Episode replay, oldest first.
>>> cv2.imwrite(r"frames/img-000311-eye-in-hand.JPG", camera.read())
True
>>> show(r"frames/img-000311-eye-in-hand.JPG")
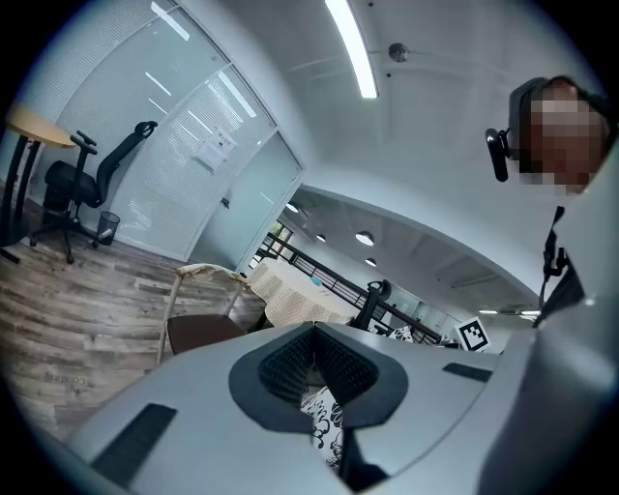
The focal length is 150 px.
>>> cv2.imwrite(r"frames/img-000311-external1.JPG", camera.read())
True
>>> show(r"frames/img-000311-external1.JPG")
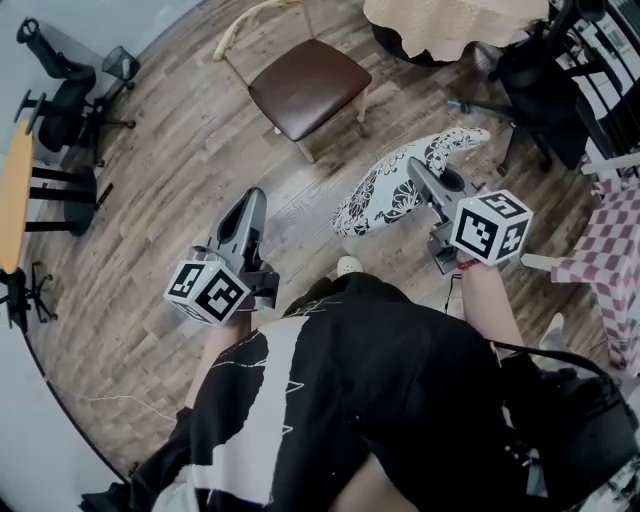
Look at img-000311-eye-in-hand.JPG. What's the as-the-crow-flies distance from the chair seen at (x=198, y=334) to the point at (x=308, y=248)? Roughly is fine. 21 ft
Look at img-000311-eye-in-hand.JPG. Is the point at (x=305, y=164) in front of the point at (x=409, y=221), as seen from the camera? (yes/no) no
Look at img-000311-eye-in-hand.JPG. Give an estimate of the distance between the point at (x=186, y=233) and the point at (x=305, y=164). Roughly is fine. 8 ft
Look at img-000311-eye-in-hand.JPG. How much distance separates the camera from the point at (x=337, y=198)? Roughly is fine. 8 ft
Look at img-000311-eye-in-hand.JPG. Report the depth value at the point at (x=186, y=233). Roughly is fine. 5 ft
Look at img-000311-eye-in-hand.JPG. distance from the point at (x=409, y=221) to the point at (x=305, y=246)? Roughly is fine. 18 ft
